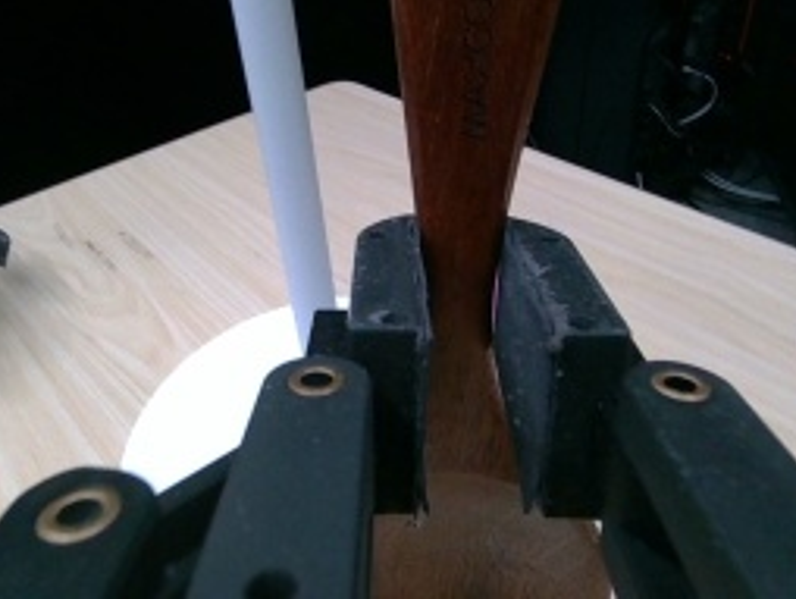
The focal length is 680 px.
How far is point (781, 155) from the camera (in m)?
1.52
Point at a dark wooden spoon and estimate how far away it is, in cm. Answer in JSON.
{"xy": [481, 67], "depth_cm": 8.0}
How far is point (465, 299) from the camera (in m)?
0.10
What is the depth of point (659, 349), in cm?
38.3
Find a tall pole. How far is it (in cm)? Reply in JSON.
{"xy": [267, 83], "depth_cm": 23.6}
